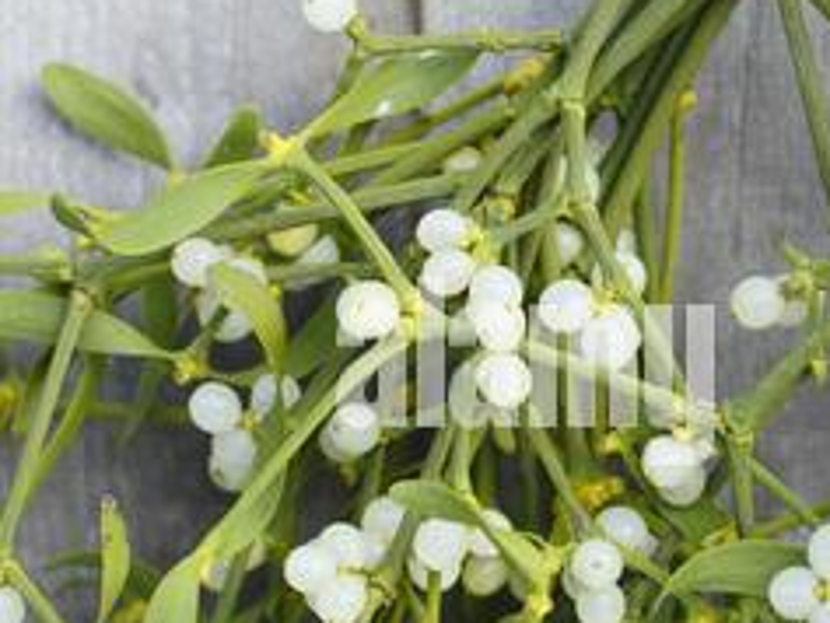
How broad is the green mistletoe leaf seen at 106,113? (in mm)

roughly 10mm

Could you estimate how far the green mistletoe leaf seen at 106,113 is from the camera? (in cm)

roughly 64.7cm

